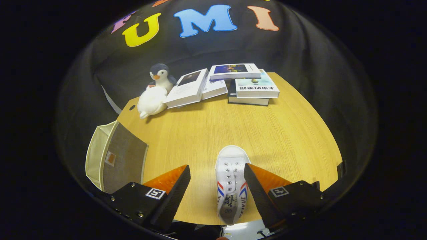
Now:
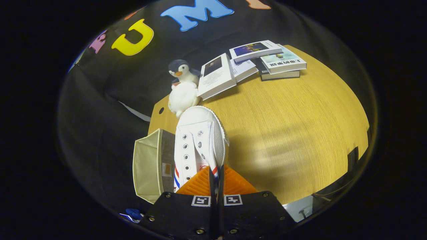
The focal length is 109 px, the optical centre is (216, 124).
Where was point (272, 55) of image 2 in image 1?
[247, 79]
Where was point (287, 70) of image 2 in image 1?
[255, 96]
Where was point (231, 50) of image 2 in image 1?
[213, 66]
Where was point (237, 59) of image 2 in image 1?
[212, 76]
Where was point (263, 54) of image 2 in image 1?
[240, 76]
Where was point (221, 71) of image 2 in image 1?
[192, 85]
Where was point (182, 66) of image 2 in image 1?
[162, 71]
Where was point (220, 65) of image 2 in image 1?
[195, 79]
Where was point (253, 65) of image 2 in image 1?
[224, 85]
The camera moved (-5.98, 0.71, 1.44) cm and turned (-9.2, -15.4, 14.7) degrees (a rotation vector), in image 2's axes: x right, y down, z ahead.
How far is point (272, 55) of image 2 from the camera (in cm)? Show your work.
Match in image 1: (247, 79)
Lens distortion: too large to triangulate
Estimated depth ≈ 32.9 cm
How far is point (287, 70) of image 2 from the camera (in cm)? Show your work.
Match in image 1: (255, 96)
Lens distortion: too large to triangulate
Estimated depth ≈ 29.3 cm
